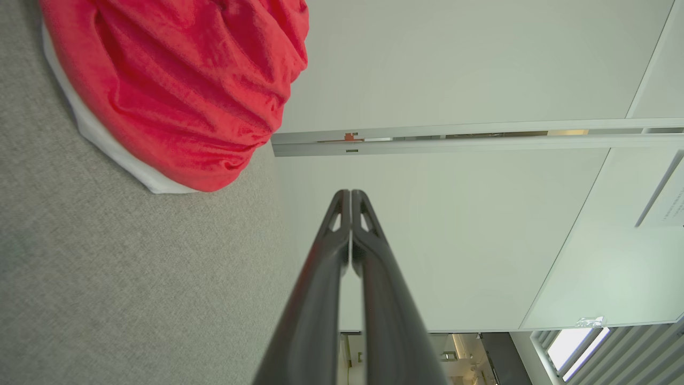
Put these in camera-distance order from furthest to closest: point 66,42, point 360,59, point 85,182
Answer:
point 360,59
point 85,182
point 66,42

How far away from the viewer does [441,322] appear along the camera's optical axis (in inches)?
47.38

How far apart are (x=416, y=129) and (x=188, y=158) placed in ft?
2.09

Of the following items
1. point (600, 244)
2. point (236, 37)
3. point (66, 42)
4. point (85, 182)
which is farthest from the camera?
point (600, 244)

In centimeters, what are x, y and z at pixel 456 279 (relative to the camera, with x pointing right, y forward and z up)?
(46.1, 104.0, -38.5)

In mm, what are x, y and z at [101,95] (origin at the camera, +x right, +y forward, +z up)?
(-123, 128, 45)

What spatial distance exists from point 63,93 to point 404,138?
0.69 m

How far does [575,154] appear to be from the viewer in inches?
28.72

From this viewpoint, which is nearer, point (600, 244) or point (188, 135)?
point (188, 135)

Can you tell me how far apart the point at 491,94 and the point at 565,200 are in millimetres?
467

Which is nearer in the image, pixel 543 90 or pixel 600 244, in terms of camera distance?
pixel 543 90

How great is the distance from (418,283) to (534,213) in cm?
49.3

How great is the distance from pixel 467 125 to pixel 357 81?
1.054 feet

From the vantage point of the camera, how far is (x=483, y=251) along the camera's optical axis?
946 millimetres

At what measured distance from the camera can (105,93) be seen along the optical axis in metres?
0.13

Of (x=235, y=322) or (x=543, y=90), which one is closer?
(x=235, y=322)

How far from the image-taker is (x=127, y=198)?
15.9 centimetres

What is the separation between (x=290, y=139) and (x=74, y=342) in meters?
0.66

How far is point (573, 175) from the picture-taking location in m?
0.77

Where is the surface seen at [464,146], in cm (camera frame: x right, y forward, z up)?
(34.9, 73.7, 10.7)

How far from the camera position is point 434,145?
2.427 feet

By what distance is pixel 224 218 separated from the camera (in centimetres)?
26.2

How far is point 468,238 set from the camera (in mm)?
919
